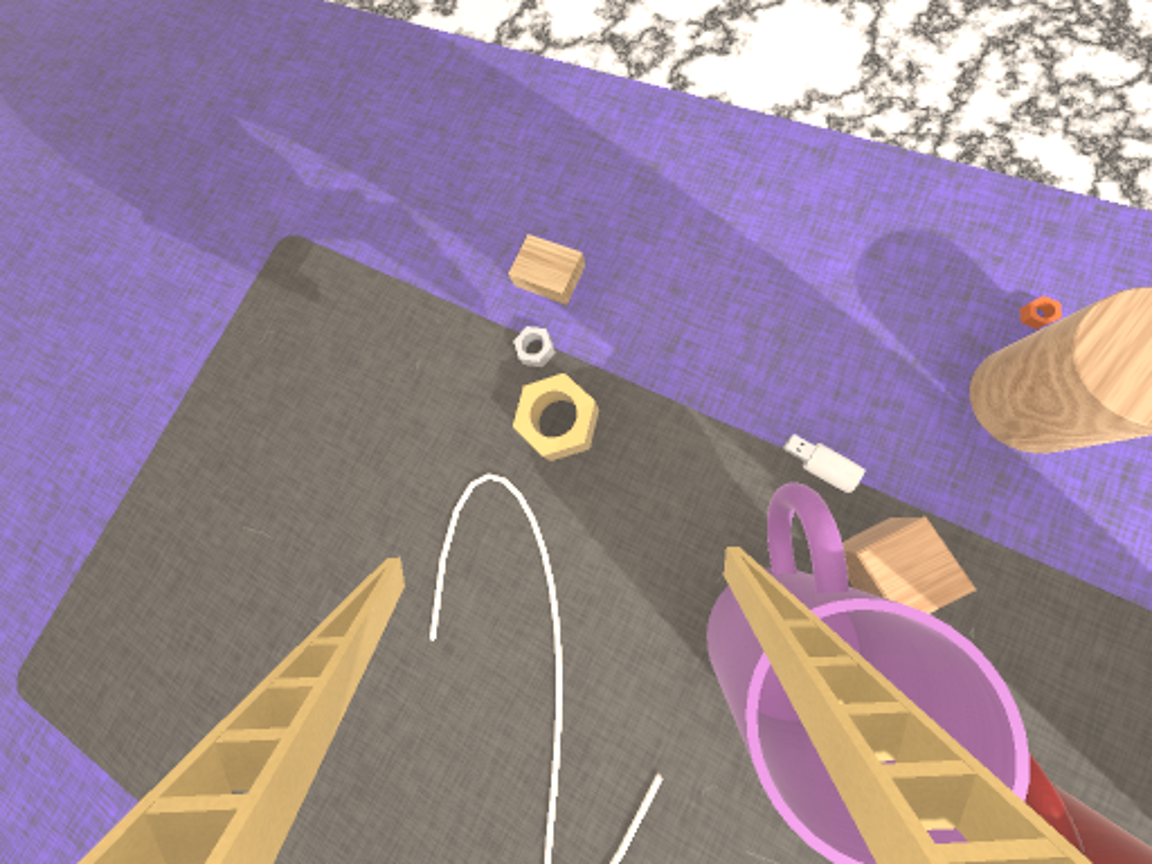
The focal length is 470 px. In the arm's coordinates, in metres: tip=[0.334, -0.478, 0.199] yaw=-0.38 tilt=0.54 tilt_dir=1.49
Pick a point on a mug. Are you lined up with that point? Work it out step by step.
Mug: at (892, 649)
Going straight down, the gripper lands at: (610, 544)
Error right in the picture: about 0.111 m
Error up in the picture: about -0.041 m
Picture right, in the arm's axes = (cos(yaw), sin(yaw)) = (cos(-0.38), sin(-0.38)) = (0.929, -0.371)
Picture up, in the arm's axes = (-sin(yaw), cos(yaw)) = (0.371, 0.929)
Move = error right * picture right + error up * picture up = 0.111 * (0.929, -0.371) + (-0.041) * (0.371, 0.929) = (0.088, -0.079) m
New position = tip + move = (0.334, -0.478) + (0.088, -0.079) = (0.422, -0.557) m
Distance to move = sqrt(0.088^2 + (-0.079)^2) = 0.118 m
Lined up (within 0.02 m)? 0.118 >= 0.02, so no
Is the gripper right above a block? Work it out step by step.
Block: at (905, 565)
Going straight down, the gripper lands at: (610, 544)
Error right in the picture: about 0.123 m
Error up in the picture: about -0.011 m
Picture right, in the arm's axes = (cos(yaw), sin(yaw)) = (cos(-0.38), sin(-0.38)) = (0.929, -0.371)
Picture up, in the arm's axes = (-sin(yaw), cos(yaw)) = (0.371, 0.929)
Move = error right * picture right + error up * picture up = 0.123 * (0.929, -0.371) + (-0.011) * (0.371, 0.929) = (0.110, -0.056) m
New position = tip + move = (0.334, -0.478) + (0.110, -0.056) = (0.444, -0.534) m
Distance to move = sqrt(0.110^2 + (-0.056)^2) = 0.123 m
Lined up (within 0.02 m)? 0.123 >= 0.02, so no
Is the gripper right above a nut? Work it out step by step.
Nut: at (547, 397)
Going straight down, the gripper lands at: (610, 544)
Error right in the picture: about -0.028 m
Error up in the picture: about 0.078 m
Picture right, in the arm's axes = (cos(yaw), sin(yaw)) = (cos(-0.38), sin(-0.38)) = (0.929, -0.371)
Picture up, in the arm's axes = (-sin(yaw), cos(yaw)) = (0.371, 0.929)
Move = error right * picture right + error up * picture up = -0.028 * (0.929, -0.371) + 0.078 * (0.371, 0.929) = (0.003, 0.083) m
New position = tip + move = (0.334, -0.478) + (0.003, 0.083) = (0.337, -0.395) m
Distance to move = sqrt(0.003^2 + 0.083^2) = 0.083 m
Lined up (within 0.02 m)? 0.083 >= 0.02, so no
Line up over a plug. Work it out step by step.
Plug: at (826, 464)
Going straight down, the gripper lands at: (610, 544)
Error right in the picture: about 0.106 m
Error up in the picture: about 0.034 m
Picture right, in the arm's axes = (cos(yaw), sin(yaw)) = (cos(-0.38), sin(-0.38)) = (0.929, -0.371)
Picture up, in the arm's axes = (-sin(yaw), cos(yaw)) = (0.371, 0.929)
Move = error right * picture right + error up * picture up = 0.106 * (0.929, -0.371) + 0.034 * (0.371, 0.929) = (0.111, -0.008) m
New position = tip + move = (0.334, -0.478) + (0.111, -0.008) = (0.445, -0.486) m
Distance to move = sqrt(0.111^2 + (-0.008)^2) = 0.111 m
Lined up before the move (within 0.02 m)? 0.111 >= 0.02, so no
